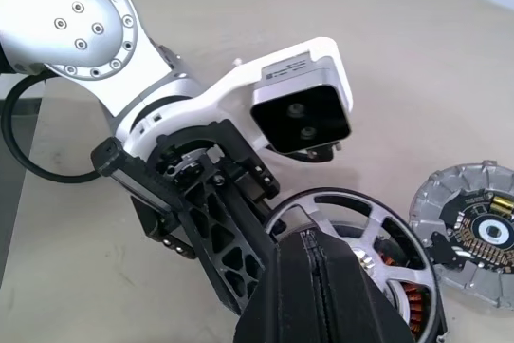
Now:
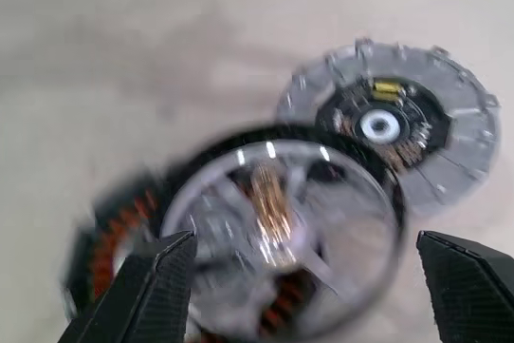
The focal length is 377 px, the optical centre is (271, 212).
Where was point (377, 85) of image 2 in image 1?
[496, 199]
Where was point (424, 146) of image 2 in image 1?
out of view
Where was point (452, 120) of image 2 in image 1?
out of view
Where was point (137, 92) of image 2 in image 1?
hidden
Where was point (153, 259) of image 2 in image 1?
on the gripper
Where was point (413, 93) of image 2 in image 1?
out of view
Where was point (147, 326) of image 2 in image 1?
on the gripper
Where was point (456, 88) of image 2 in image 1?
out of view
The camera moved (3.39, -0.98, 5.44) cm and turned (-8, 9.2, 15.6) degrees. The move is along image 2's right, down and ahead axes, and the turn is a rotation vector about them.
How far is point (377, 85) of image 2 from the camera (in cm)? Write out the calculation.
Match in image 1: (496, 199)
Lens distortion: small
Without the rotation = (496, 199) rotated by (8, -9.2, -15.6) degrees = (408, 100)
Disparity in x = 408 - 377 = 31 px
Pixels from centre = 408 - 271 = 137 px
Depth = (focal length * move right - pixels from centre * move ahead) / disparity = (377 * 3.39 - 137 * 5.44) / 31 = (1278.03 - 745.28) / 31 = 532.75 / 31 = 17.2 cm
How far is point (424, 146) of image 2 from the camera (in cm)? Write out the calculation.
Match in image 1: out of view, so can't triangulate
Depth by eye ~ 15.3 cm
